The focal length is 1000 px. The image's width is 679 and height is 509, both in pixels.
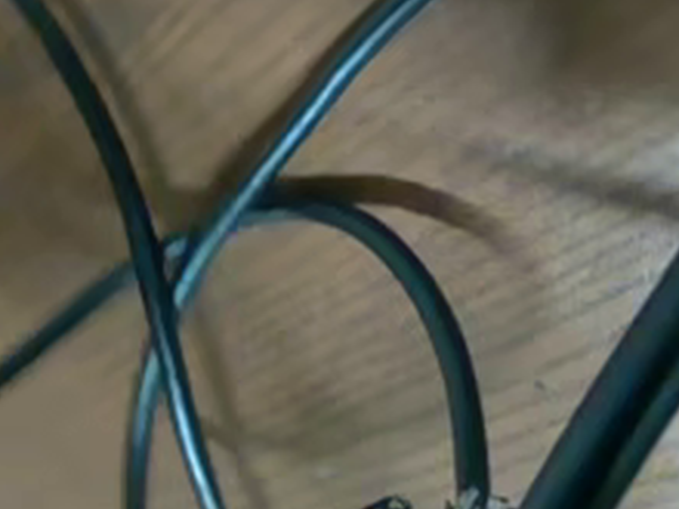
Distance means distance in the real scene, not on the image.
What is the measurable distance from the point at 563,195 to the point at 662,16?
29mm

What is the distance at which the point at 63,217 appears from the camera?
0.651 ft

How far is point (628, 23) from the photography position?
0.415 ft

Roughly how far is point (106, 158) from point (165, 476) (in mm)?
73

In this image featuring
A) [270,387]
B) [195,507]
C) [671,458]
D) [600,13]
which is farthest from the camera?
[195,507]

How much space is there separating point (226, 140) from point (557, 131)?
0.191 ft

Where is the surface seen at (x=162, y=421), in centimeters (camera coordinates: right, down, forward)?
(-3.5, 3.4, 20.8)

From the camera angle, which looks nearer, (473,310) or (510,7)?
(510,7)

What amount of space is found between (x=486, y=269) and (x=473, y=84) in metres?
0.029

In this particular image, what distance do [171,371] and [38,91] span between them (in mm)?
57

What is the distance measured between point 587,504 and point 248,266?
4.33 inches

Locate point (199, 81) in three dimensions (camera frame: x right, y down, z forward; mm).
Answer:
(-23, -29, 168)

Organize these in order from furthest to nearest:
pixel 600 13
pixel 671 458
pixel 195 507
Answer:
pixel 195 507
pixel 671 458
pixel 600 13

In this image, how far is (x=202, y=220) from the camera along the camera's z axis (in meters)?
0.177

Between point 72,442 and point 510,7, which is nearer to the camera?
point 510,7

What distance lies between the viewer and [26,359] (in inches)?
8.77

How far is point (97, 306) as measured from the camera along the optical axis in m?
0.203

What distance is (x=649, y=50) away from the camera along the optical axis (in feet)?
0.415

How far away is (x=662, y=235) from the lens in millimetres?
136

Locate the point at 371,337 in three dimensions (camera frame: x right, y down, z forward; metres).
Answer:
(0.006, 0.014, 0.171)

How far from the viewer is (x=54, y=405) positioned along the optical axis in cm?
22.5

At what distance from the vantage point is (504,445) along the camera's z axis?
165 millimetres

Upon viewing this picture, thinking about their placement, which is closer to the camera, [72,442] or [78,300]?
[78,300]
